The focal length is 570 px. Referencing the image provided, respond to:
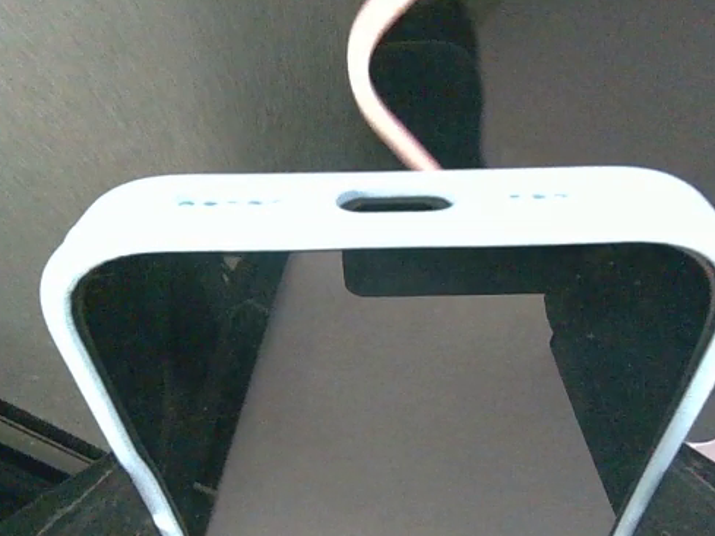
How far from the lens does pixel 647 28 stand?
10.6 centimetres

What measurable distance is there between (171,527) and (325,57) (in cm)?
8.9

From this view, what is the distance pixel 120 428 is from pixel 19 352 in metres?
0.089

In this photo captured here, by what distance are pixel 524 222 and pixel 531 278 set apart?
1.2 centimetres

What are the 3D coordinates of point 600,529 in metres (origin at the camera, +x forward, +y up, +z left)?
(0.094, -0.044, -0.041)

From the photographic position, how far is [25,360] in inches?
5.84

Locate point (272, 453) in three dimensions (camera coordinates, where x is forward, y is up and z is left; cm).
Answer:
(8.9, -2.9, 1.3)

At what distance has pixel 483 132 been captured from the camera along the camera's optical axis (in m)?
0.114

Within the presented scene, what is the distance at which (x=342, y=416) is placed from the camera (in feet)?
0.277

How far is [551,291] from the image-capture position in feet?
0.215

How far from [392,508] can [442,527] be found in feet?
0.036

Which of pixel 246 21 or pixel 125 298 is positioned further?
pixel 246 21

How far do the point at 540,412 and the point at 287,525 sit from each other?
4.9 centimetres

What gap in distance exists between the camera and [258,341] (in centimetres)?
7.3

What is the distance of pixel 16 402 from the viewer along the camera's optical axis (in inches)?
6.15

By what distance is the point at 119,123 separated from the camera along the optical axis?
0.389 feet

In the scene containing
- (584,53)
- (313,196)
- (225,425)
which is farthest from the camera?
(584,53)

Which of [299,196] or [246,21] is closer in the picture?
[299,196]

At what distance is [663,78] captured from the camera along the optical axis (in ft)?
0.363

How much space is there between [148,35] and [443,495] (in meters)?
0.101

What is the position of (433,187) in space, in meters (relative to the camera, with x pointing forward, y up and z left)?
(0.061, 0.009, -0.008)

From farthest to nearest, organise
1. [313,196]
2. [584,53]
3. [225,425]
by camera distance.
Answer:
[584,53], [225,425], [313,196]

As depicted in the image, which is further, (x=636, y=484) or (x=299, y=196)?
(x=636, y=484)
